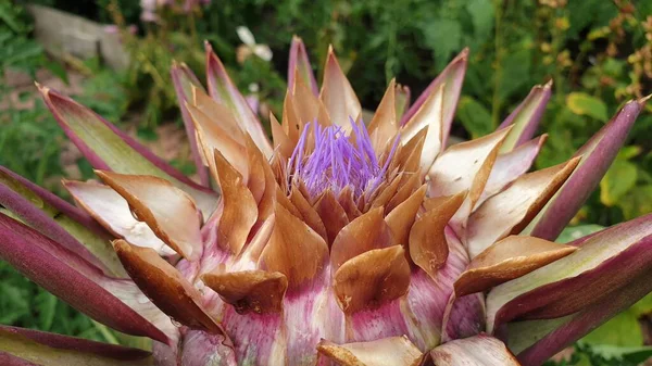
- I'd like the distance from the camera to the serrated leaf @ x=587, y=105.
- 28 inches.
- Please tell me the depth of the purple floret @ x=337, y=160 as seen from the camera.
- 16 inches.
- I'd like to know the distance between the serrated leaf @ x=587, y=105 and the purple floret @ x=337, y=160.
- 13 inches.
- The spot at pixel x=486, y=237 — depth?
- 17 inches.
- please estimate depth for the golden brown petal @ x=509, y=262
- 15 inches.
